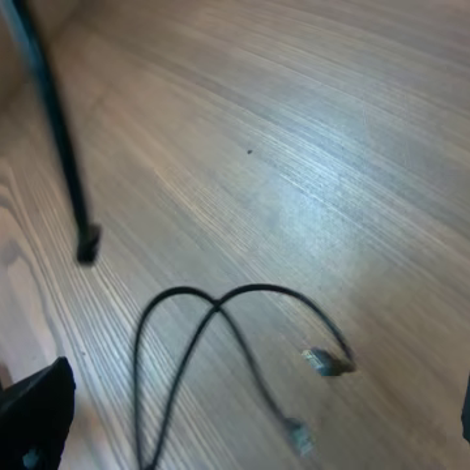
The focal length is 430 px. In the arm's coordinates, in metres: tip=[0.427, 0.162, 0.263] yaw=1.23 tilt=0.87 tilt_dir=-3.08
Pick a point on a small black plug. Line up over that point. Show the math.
Small black plug: pixel (327, 364)
Going straight down, the gripper lands at: (423, 390)
Error right in the picture ≈ -0.079 m
Error up in the picture ≈ 0.021 m
Picture right, in the arm's axes = (cos(yaw), sin(yaw)) = (cos(1.23), sin(1.23)) = (0.334, 0.942)
Picture up, in the arm's axes = (-sin(yaw), cos(yaw)) = (-0.942, 0.334)
Move = error right × picture right + error up × picture up = -0.079 × (0.334, 0.942) + 0.021 × (-0.942, 0.334) = (-0.046, -0.067) m
Target = tip + move = (0.427, 0.162) + (-0.046, -0.067) = (0.381, 0.095) m
Distance to move = √((-0.046)² + (-0.067)²) = 0.081 m
Lined up to begin with (within 0.02 m)? 0.081 ≥ 0.02, so no
